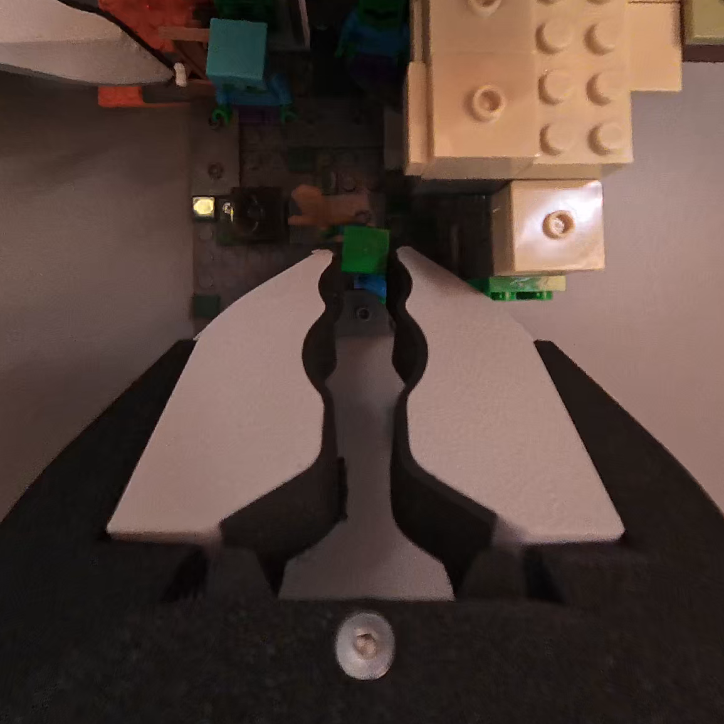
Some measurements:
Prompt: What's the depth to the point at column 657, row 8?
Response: About 8.2cm.

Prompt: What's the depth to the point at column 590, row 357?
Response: About 17.7cm.

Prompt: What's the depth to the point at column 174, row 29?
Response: About 12.8cm.

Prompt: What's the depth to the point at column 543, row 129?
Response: About 8.1cm.

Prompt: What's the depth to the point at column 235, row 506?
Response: About 7.0cm.

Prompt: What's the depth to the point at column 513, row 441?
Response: About 7.8cm.

